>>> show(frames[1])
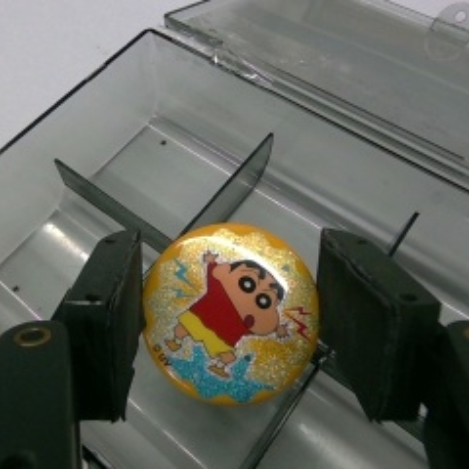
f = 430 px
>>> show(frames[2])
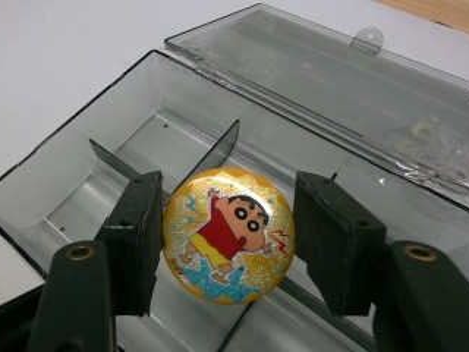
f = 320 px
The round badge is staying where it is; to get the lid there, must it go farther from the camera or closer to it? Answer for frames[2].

Closer.

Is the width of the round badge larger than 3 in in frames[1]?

Nope.

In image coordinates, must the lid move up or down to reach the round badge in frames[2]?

Down.

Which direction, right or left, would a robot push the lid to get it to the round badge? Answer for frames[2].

Left.

